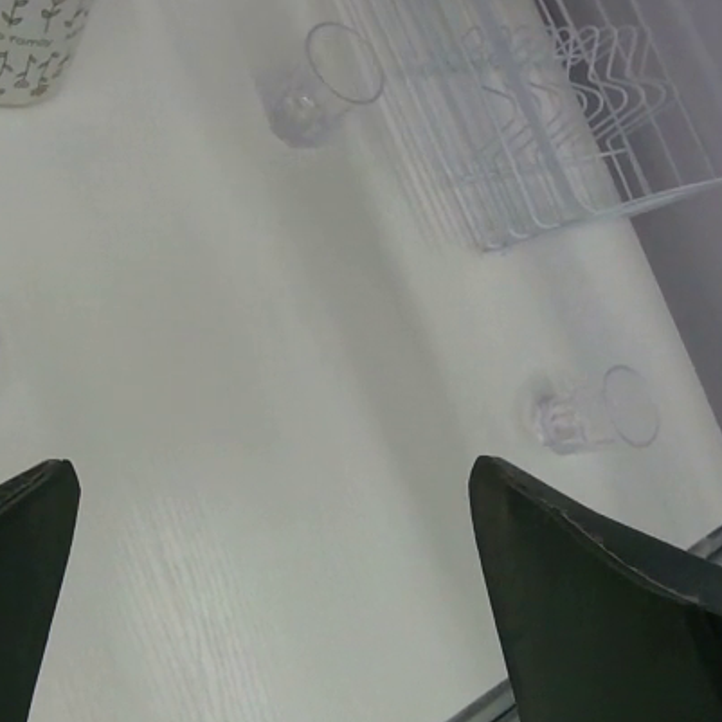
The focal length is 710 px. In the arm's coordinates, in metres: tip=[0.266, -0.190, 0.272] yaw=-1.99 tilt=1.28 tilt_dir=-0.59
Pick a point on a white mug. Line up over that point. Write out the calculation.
White mug: pixel (2, 17)
Where the gripper would land: (37, 582)
Gap right in the image ~ -0.065 m
Gap up in the image ~ 0.267 m
Image right, in the arm's axes = (cos(yaw), sin(yaw)) = (cos(-1.99), sin(-1.99)) = (-0.407, -0.913)
Image up, in the arm's axes = (-sin(yaw), cos(yaw)) = (0.913, -0.407)
Move = gap right * image right + gap up * image up = -0.065 * (-0.407, -0.913) + 0.267 * (0.913, -0.407) = (0.270, -0.049) m
Goal = tip + move = (0.266, -0.190) + (0.270, -0.049) = (0.536, -0.239) m
Distance to move = sqrt(0.270**2 + (-0.049)**2) = 0.274 m
Lined up before moving (within 0.02 m)? 0.274 >= 0.02, so no
